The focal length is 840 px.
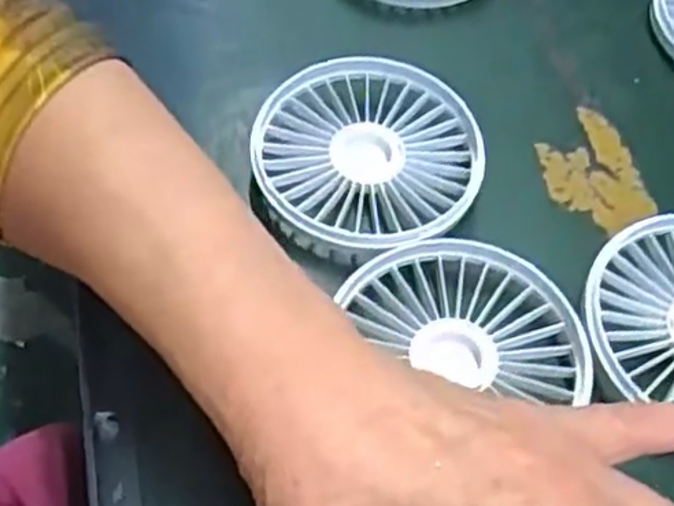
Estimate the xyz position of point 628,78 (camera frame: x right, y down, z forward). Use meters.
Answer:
(0.132, -0.079, 0.379)

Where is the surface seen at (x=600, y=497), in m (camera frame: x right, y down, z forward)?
(0.066, 0.061, 0.208)

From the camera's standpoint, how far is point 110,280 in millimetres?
230

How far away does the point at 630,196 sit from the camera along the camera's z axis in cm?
34.2

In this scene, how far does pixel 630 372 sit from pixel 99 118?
195 mm

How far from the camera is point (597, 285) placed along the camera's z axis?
0.986 feet

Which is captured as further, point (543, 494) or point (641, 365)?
point (641, 365)

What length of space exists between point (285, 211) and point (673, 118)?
0.185 meters

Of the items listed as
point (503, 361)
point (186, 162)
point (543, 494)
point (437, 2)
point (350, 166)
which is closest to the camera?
point (543, 494)

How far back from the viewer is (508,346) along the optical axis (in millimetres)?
287

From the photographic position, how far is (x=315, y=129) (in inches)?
13.15

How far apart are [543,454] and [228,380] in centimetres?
8.0

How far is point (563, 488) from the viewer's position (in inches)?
7.82

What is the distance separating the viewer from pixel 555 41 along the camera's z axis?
0.389m

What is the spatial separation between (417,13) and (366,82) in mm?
59

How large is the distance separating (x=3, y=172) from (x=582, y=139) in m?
0.232

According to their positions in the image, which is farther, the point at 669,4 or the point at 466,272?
the point at 669,4

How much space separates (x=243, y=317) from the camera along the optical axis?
8.58 inches

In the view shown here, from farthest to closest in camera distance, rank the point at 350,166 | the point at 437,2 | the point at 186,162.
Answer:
the point at 437,2 → the point at 350,166 → the point at 186,162

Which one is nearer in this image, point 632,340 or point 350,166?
point 632,340

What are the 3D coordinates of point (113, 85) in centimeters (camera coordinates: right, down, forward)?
(-7.0, -5.2, 26.3)

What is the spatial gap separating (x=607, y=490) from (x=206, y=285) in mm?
117

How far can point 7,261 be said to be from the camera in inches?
42.35
